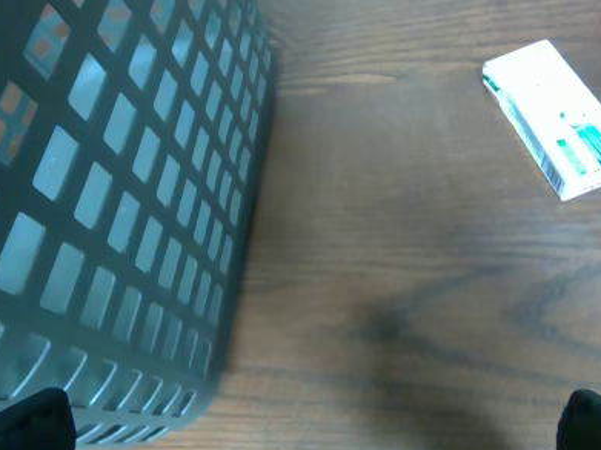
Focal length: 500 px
Find out if the spot at (x=386, y=352) is farther than 0.14 meters from the camera
Answer: yes
Need depth of the spot at (x=345, y=326) from the camera. Tell me briefly.
Answer: 0.338 meters from the camera.
Is the spot at (x=45, y=315) nearer the camera than the spot at (x=108, y=169), or is it the reverse? Answer in a sentence.
Answer: That would be the spot at (x=45, y=315).
